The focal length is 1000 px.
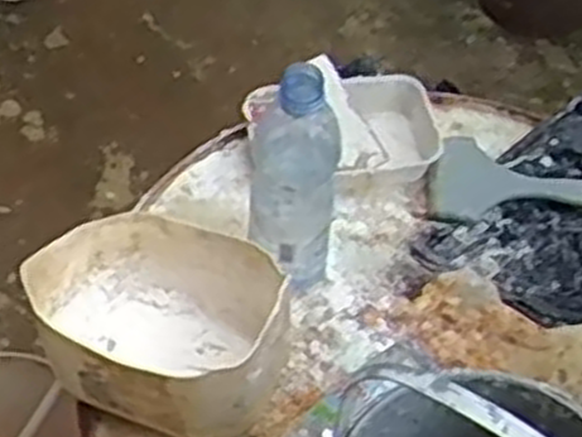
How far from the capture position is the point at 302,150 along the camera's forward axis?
0.740 metres

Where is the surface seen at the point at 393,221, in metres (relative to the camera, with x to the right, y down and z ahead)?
(0.095, 0.003, 0.930)

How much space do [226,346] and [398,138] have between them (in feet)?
0.940

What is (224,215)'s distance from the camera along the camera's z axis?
3.094 feet

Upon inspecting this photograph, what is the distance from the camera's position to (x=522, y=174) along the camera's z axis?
0.965 m

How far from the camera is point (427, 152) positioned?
3.228 feet

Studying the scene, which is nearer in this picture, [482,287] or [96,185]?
[482,287]

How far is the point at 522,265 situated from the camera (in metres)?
0.910

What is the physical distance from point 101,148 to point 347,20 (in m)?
0.727

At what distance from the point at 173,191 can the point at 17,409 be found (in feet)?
2.316

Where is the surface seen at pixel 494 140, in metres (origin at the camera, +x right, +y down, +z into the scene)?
(0.206, -0.079, 1.015)

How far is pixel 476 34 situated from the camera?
8.733 feet

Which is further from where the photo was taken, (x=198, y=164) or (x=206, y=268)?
(x=198, y=164)

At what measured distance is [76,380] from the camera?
2.452ft

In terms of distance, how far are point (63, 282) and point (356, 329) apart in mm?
248

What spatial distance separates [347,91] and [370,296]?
0.227 meters

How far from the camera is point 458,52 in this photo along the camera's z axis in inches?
103.62

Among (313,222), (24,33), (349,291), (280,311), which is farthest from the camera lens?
(24,33)

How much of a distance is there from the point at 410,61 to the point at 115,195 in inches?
34.77

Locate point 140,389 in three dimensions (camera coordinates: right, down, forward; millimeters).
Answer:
(-105, 120, 698)

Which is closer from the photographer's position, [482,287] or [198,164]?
[482,287]

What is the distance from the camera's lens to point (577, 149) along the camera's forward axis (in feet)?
3.224

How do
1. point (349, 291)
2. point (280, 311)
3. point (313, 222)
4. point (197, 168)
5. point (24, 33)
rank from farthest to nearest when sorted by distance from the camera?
point (24, 33)
point (197, 168)
point (349, 291)
point (313, 222)
point (280, 311)
